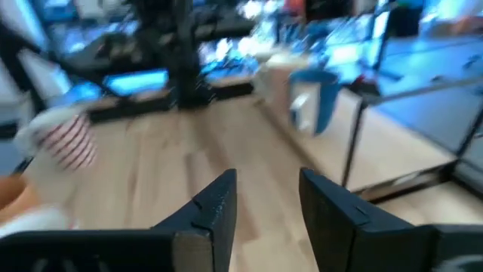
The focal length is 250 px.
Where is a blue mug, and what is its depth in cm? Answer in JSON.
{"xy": [314, 83], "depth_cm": 38.5}
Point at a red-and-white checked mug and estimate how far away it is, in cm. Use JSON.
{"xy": [56, 134], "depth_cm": 42.5}
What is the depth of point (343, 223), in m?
0.067
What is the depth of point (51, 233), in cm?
3.5
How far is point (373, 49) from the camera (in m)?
3.371
